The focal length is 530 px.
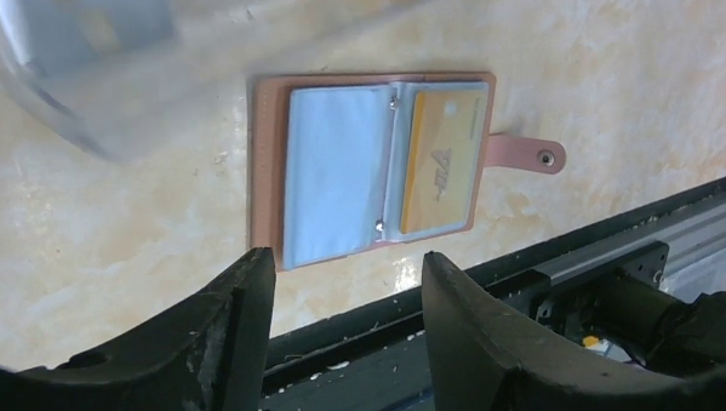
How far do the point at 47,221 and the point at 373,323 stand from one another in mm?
211

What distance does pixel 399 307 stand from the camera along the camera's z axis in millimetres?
363

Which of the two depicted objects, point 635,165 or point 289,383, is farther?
point 635,165

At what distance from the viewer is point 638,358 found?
0.452 metres

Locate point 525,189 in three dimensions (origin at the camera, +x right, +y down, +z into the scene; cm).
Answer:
(11.9, -1.2, 39.0)

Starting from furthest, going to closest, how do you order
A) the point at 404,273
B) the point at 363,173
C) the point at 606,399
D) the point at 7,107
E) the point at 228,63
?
1. the point at 404,273
2. the point at 363,173
3. the point at 228,63
4. the point at 7,107
5. the point at 606,399

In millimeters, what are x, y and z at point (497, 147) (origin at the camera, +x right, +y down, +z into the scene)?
(89, -39, 351)

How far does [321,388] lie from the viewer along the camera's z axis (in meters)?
0.341

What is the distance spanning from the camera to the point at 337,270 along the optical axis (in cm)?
31.4

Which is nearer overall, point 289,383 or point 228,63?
point 228,63

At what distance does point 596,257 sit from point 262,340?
42.3cm

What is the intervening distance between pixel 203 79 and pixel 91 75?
45 mm

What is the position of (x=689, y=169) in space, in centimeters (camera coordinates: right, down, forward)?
(32.2, -3.6, 52.4)

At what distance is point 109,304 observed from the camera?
242 millimetres

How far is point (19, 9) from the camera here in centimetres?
18.3

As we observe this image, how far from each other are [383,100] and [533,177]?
16.4 centimetres

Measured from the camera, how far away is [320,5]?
9.73 inches

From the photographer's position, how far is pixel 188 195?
24.4 centimetres

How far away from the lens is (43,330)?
8.99 inches

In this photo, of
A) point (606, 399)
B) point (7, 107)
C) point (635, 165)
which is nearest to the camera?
point (606, 399)

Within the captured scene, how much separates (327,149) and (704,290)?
59.8 centimetres

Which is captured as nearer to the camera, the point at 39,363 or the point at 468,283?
the point at 468,283

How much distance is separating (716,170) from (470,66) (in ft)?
1.307
